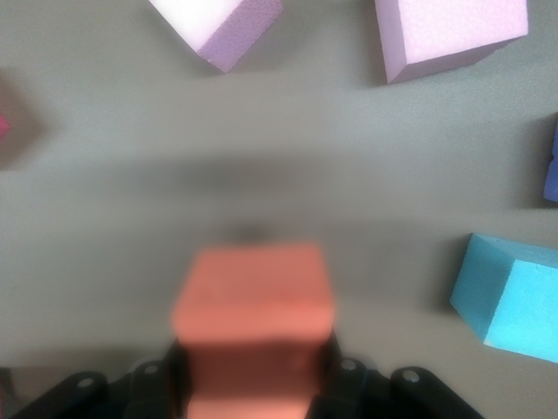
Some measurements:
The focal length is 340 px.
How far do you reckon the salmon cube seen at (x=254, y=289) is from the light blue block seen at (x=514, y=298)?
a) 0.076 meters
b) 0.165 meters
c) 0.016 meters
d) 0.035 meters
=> b)
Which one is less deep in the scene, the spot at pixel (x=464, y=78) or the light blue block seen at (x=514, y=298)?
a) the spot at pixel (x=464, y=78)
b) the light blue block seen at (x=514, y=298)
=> b)
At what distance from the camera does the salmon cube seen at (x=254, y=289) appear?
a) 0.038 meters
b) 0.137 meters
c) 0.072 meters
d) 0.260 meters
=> b)
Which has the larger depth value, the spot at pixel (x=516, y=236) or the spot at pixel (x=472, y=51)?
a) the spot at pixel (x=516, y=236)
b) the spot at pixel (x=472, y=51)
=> a)
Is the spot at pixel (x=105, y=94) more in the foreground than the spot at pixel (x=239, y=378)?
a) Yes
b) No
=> b)
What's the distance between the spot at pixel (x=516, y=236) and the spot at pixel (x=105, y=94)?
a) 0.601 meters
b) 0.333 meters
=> b)
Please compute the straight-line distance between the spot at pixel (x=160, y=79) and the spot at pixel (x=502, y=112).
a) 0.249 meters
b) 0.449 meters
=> a)
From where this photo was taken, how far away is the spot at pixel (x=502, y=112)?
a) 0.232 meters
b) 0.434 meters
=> a)
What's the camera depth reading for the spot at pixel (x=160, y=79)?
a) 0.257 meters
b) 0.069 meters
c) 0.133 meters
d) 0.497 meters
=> a)
